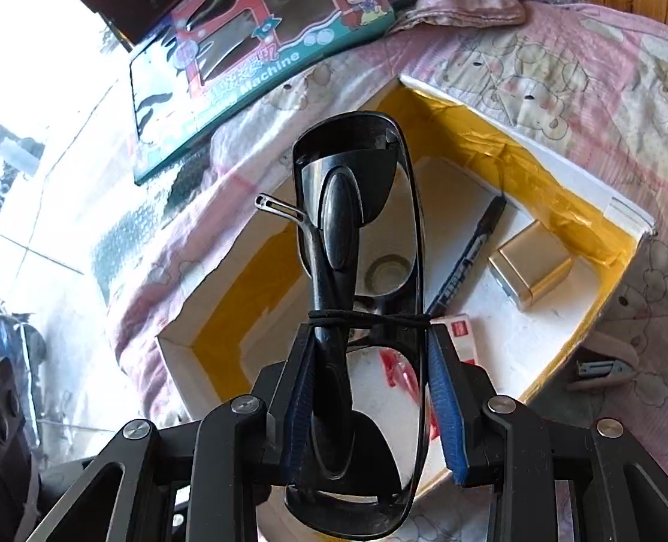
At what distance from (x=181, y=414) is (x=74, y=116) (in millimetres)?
4528

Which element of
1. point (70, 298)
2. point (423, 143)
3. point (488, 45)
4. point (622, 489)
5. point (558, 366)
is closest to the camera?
point (622, 489)

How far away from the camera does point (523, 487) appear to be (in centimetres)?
5.2

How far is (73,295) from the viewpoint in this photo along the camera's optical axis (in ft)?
7.711

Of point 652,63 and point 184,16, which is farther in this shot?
point 184,16

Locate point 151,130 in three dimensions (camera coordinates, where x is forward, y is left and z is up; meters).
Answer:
(0.529, 0.308, 0.224)

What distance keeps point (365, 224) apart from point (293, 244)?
21.7cm

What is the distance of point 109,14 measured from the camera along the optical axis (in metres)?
0.476

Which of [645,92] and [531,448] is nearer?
[531,448]

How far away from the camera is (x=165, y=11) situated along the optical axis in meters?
0.509

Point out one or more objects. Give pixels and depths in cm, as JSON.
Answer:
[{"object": "stapler", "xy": [605, 370], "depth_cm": 21.9}, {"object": "box", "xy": [554, 166], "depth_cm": 19.6}]

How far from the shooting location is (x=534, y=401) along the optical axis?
9.92 inches

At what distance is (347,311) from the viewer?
0.113 metres

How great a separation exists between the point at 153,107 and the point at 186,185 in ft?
0.562

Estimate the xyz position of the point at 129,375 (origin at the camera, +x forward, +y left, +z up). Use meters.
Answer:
(0.483, 0.310, -0.162)

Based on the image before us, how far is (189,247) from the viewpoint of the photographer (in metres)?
0.467

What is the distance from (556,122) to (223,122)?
17.00 inches

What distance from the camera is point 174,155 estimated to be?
512 mm
